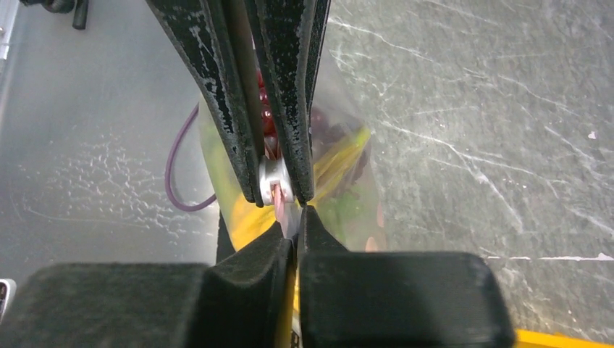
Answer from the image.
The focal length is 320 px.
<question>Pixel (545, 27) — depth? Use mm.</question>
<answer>Close to 509 mm.</answer>
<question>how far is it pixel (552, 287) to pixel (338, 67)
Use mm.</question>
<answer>About 440 mm apart.</answer>
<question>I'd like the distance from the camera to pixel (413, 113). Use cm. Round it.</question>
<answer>That's 48 cm.</answer>
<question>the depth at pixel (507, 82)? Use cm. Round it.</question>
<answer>49 cm.</answer>
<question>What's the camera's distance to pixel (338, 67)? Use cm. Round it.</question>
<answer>The depth is 50 cm.</answer>
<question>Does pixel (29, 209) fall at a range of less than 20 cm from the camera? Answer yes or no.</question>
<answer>No.</answer>
